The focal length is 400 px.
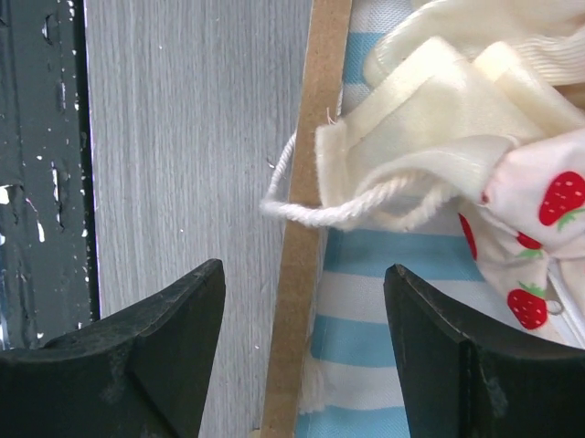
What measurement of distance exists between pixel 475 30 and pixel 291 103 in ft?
0.425

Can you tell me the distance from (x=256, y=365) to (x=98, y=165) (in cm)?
16.9

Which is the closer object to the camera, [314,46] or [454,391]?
[454,391]

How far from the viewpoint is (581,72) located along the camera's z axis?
0.404 ft

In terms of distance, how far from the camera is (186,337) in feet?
0.346

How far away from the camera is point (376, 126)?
5.40 inches

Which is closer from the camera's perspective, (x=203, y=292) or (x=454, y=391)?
(x=454, y=391)

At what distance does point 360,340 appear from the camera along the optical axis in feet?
0.544

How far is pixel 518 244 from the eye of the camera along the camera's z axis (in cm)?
12.4

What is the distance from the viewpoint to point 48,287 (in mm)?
273

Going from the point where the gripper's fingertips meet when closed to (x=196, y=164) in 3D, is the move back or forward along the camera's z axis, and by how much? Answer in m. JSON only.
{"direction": "forward", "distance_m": 0.108}

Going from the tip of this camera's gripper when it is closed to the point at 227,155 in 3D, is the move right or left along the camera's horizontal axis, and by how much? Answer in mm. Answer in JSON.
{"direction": "left", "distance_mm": 46}

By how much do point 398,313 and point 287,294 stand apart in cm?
3.8

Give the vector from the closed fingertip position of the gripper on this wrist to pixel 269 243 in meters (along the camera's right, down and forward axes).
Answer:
(-0.019, -0.004, 0.111)

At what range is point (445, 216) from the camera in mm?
160

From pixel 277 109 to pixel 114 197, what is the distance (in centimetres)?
12.1

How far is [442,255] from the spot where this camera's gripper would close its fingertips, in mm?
60

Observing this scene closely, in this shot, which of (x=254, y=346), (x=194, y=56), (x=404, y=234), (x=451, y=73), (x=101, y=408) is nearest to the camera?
(x=101, y=408)

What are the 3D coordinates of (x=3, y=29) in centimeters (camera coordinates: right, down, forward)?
(-17.9, -11.8, 25.3)

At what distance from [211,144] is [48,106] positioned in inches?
4.19

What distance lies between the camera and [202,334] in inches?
4.74

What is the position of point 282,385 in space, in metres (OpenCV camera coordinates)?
(-0.003, 0.060, 0.141)

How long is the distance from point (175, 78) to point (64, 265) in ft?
0.474

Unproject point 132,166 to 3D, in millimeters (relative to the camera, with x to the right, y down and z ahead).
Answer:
(-102, -34, 260)

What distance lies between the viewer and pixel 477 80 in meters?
0.123

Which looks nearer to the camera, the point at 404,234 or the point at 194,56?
the point at 404,234

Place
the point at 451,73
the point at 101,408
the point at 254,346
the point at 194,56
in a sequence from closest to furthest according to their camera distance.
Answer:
1. the point at 101,408
2. the point at 451,73
3. the point at 194,56
4. the point at 254,346
